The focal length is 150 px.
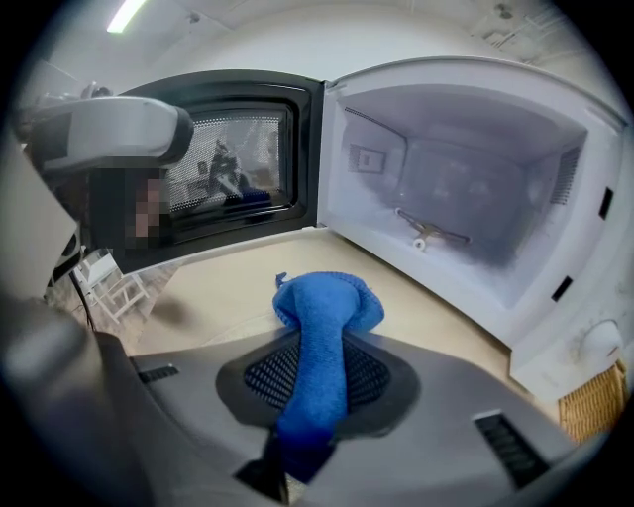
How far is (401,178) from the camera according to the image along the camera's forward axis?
0.35 metres

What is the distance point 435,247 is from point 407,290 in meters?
0.09

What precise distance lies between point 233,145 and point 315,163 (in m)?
0.12

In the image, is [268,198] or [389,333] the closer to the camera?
[389,333]

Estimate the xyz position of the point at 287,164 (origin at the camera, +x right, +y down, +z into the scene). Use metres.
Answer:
(-0.050, -0.136, 0.206)

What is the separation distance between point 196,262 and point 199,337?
0.440ft

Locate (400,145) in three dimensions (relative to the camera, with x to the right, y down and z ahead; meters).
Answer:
(0.201, -0.274, 0.300)

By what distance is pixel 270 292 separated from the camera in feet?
0.54

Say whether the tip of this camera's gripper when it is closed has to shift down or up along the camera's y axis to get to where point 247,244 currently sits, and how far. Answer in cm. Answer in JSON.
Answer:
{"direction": "up", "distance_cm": 7.0}

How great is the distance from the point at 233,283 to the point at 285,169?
0.589 feet

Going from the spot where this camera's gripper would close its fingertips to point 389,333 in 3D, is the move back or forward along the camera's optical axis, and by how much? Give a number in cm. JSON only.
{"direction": "forward", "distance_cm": 2.1}

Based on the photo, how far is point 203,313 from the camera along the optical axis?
0.428ft

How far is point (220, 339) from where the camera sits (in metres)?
0.11

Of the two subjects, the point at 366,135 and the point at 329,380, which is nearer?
the point at 329,380

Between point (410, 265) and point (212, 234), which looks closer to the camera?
point (410, 265)

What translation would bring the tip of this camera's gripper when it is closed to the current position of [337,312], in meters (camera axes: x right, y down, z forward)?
(0.019, -0.012, -0.005)

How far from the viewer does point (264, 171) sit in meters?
0.20

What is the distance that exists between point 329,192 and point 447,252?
0.21m

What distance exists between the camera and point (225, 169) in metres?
0.17

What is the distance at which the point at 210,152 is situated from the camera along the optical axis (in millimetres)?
148

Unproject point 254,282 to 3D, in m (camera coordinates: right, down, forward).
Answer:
(-0.082, 0.036, 0.175)

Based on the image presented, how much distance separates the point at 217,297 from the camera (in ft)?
0.49

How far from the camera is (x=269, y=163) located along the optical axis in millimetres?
196

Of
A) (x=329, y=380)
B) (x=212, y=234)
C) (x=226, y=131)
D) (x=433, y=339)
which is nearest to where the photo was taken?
(x=329, y=380)

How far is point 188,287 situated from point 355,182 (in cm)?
33.7

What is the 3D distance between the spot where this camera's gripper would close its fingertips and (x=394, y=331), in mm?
86

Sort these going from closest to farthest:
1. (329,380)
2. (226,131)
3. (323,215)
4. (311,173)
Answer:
(329,380), (226,131), (311,173), (323,215)
